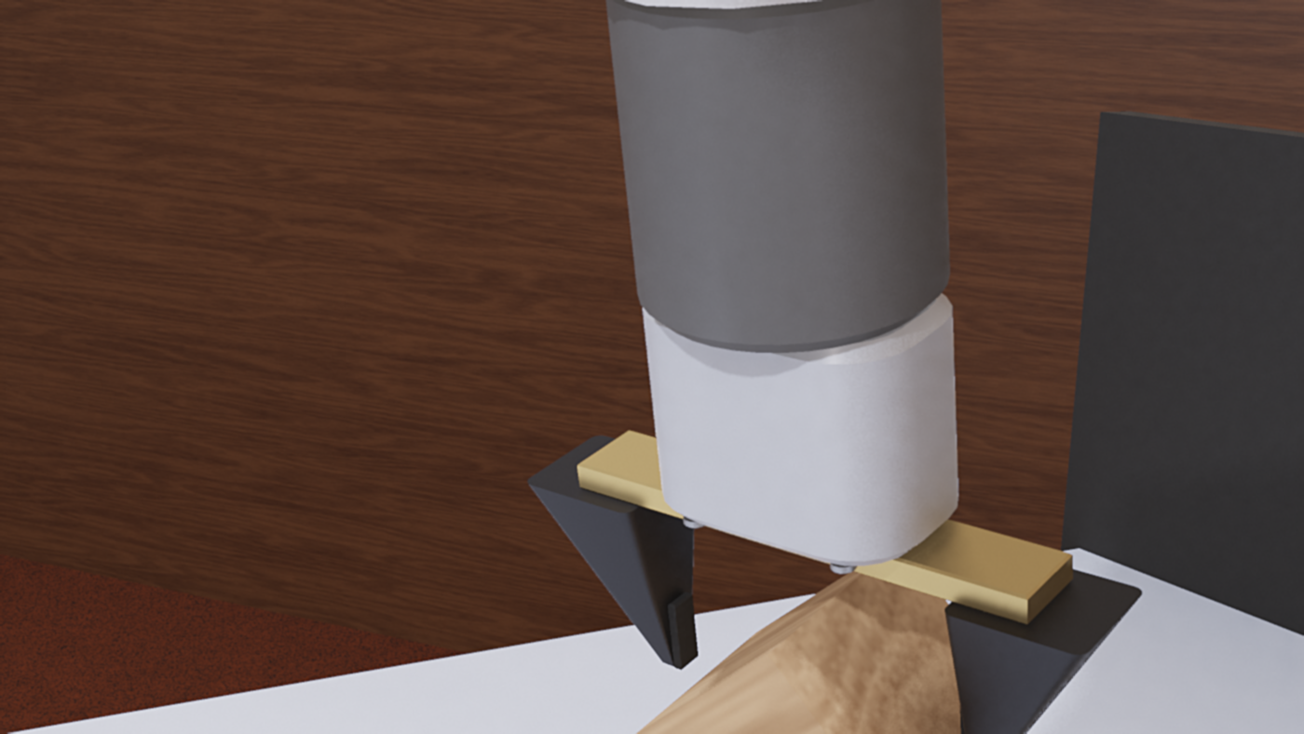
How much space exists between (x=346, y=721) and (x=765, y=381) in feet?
1.259

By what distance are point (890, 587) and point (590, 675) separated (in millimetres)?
363

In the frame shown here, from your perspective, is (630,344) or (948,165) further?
(630,344)

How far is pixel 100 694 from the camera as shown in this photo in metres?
3.046

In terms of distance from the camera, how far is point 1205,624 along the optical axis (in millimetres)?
822

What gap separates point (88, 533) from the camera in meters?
3.602

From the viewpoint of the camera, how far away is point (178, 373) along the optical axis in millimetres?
3447

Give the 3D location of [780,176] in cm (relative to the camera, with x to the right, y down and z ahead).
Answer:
(2.1, -3.1, 31.4)

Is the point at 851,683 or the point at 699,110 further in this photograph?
the point at 851,683

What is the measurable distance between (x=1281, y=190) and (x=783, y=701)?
1.704ft

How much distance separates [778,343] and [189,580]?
10.933 feet

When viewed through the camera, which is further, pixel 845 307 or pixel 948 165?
pixel 948 165

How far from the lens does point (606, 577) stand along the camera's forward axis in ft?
1.335

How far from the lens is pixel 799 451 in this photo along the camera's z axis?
342mm

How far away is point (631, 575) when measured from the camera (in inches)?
15.76

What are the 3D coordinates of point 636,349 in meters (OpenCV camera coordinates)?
(-0.024, -0.027, 3.057)

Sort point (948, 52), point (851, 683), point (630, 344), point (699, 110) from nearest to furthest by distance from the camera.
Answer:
point (699, 110) → point (851, 683) → point (948, 52) → point (630, 344)

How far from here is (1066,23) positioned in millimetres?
2689

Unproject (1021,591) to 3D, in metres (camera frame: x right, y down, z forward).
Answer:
(0.065, 0.039, 0.338)

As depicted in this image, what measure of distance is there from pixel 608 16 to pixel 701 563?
2.774 metres

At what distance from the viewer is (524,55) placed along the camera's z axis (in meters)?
3.048

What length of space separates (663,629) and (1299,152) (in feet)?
1.613

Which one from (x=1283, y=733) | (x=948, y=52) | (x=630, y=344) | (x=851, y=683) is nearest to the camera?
(x=851, y=683)
